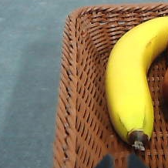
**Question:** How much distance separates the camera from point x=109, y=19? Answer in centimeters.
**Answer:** Around 40.0 centimeters

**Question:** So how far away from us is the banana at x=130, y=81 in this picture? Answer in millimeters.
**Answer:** Around 292 millimeters

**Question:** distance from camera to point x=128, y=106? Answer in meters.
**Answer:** Around 0.266 meters

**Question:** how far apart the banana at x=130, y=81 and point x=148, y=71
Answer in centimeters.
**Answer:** Around 6.2 centimeters

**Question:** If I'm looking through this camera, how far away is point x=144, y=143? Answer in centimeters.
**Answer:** Around 24.9 centimeters

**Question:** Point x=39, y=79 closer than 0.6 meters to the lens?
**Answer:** Yes

